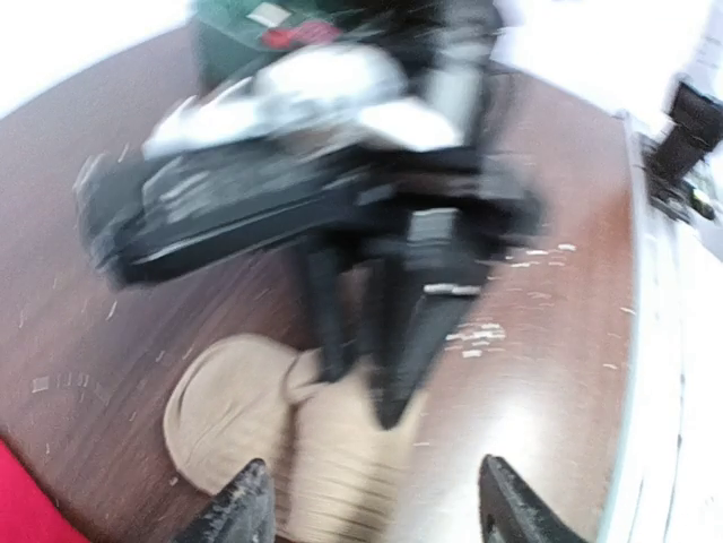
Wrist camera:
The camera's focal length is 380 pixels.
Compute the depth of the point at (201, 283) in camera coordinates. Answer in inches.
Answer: 7.9
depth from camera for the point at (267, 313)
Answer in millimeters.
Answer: 197
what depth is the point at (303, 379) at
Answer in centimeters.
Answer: 15.2
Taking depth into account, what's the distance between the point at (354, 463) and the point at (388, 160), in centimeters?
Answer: 10.6
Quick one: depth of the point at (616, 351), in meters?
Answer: 0.214
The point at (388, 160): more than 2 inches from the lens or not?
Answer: yes
